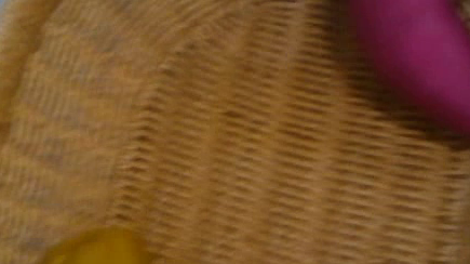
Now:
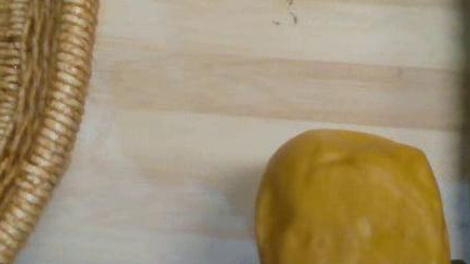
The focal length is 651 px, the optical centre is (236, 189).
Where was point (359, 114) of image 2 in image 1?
out of view
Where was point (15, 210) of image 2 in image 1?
out of view
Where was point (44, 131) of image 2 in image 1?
out of view
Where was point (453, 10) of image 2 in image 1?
out of view
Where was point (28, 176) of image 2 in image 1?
out of view
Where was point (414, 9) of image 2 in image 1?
out of view
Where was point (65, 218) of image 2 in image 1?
out of view
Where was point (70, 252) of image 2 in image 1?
out of view
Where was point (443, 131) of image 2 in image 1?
out of view
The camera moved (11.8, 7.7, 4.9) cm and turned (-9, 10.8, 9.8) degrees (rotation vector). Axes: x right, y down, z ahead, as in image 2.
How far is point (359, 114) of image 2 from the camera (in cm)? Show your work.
Match in image 1: out of view, so can't triangulate
Depth by eye ≈ 25.2 cm
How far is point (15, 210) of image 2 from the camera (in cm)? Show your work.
Match in image 1: out of view, so can't triangulate
Depth by eye ≈ 23.7 cm
